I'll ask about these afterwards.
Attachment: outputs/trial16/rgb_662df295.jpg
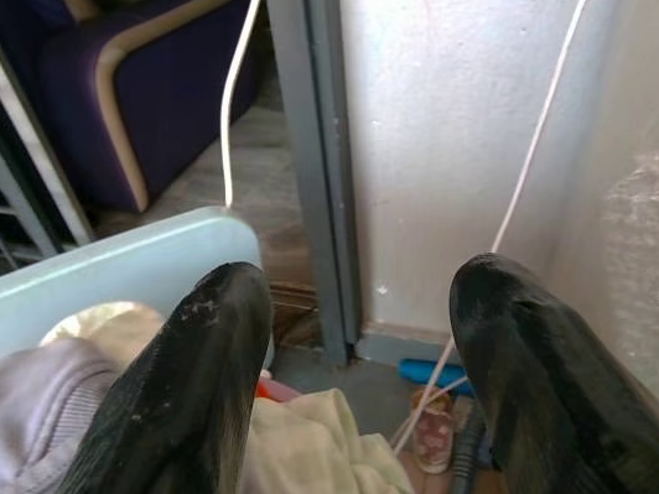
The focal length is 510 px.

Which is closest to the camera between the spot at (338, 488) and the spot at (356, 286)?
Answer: The spot at (338, 488).
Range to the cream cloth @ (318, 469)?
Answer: 19.6 centimetres.
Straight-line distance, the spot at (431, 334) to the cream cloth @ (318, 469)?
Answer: 77.8 centimetres.
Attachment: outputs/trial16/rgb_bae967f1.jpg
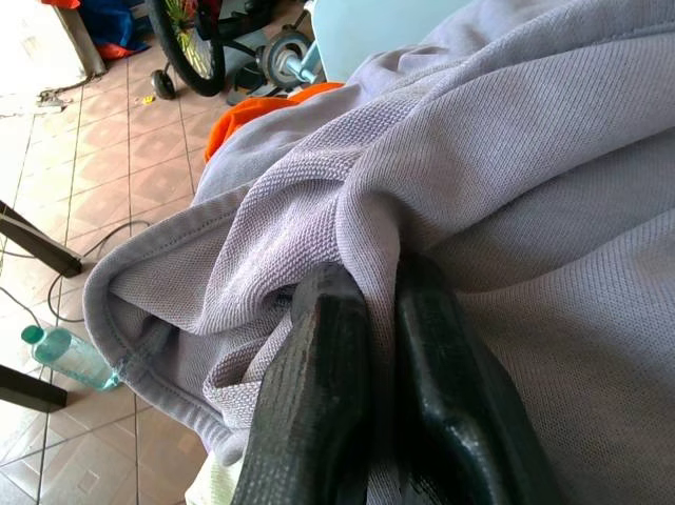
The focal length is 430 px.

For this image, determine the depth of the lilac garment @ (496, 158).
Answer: 8.5 centimetres.
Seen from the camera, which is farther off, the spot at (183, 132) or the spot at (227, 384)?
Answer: The spot at (183, 132).
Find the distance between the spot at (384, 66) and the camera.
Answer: 19.0 centimetres.
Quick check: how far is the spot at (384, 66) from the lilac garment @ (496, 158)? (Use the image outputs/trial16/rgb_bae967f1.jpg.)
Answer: 12.3 centimetres.
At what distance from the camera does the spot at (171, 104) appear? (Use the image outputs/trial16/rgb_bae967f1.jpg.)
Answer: 131.1 centimetres.
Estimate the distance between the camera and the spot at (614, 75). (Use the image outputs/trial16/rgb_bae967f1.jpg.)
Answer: 7.8 centimetres.
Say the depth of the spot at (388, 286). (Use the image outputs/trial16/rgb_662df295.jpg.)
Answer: 91.6 centimetres.
